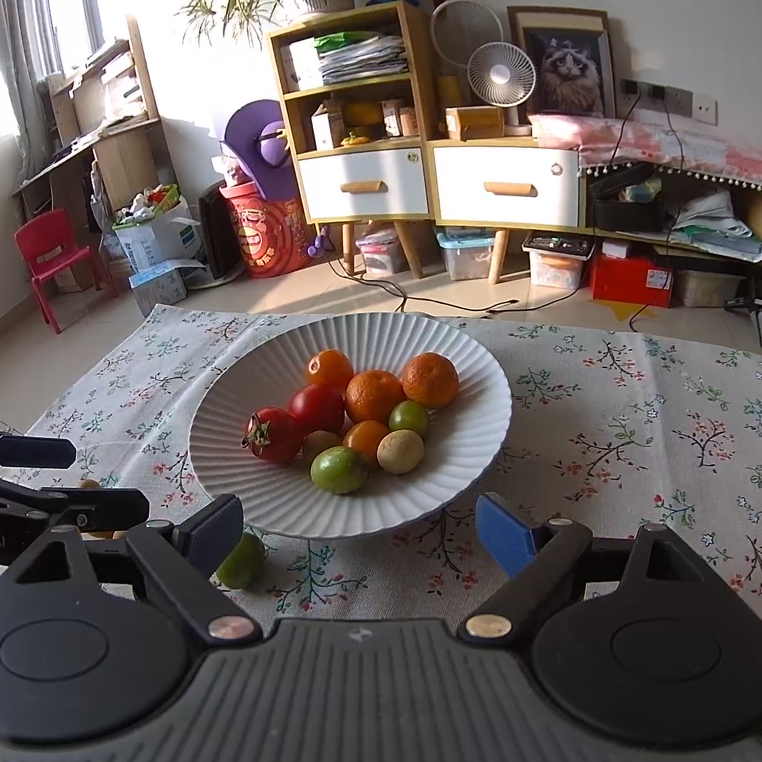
Find the depth of the mandarin @ (x=428, y=377). Report lengths in mm. Answer in JSON. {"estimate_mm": 265}
Tell me how wide the green fruit @ (x=340, y=469) is. Report lengths in mm. Answer in JSON. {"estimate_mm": 31}
Work out how far the white fluted paper plate @ (x=282, y=501) is from the mandarin @ (x=428, y=377). Report lengths in mm. Answer in JSON. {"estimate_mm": 114}
How much distance separates the camera from the green tomato @ (x=409, y=414) in mm? Answer in JSON. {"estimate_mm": 260}
Measure the width of the mandarin @ (x=428, y=377) from the image. Report lengths in mm. Answer in JSON. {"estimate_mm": 37}
camera to the green fruit @ (x=340, y=469) distance pls
Report lengths in mm. Answer in JSON. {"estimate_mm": 229}
